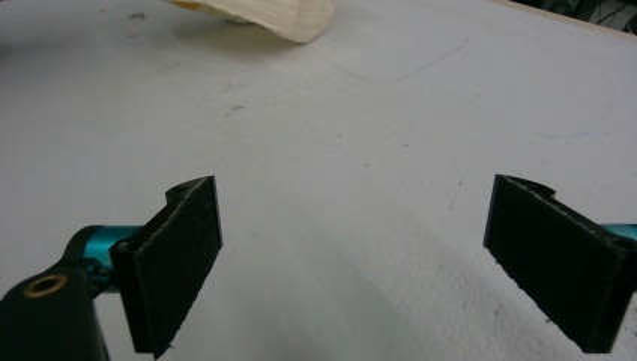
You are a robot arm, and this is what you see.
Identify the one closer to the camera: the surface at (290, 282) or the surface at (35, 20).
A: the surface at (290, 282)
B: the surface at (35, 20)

A

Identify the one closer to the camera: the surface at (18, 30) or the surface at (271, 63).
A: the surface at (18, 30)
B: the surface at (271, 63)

B

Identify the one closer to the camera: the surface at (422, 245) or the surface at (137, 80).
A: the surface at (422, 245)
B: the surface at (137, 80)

A

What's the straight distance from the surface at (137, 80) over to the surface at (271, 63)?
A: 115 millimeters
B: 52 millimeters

A

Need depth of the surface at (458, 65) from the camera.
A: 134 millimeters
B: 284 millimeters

B

